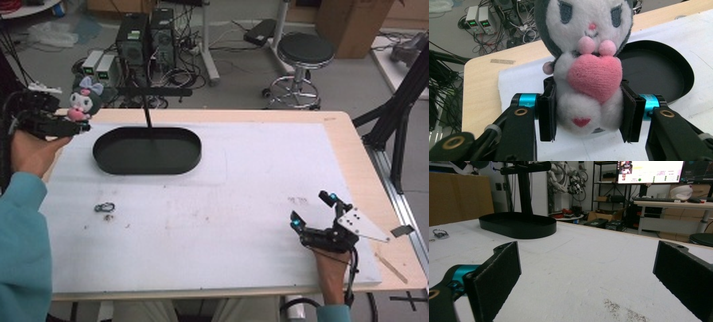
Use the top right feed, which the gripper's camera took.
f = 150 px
i need the depth for the plush toy at (586, 67)
[inches] Leave out the unit.
Answer:
2.6
Find the depth of the spot at (590, 62). [inches] Leave out the unit.
Answer:
2.7
how far past the spot at (452, 86) is the spot at (507, 17), depth-wise
[inches] Leave out the unit.
Answer:
12.6
What distance separates the spot at (600, 105) from the camera, in inches? Leave out the unit.
Answer:
3.1
Depth estimate for the spot at (681, 145), please. [inches] Leave out the unit.
Answer:
2.0
Could you figure out which of the spot at (627, 127) and the spot at (446, 18) is farther away?
Answer:
spot at (446, 18)
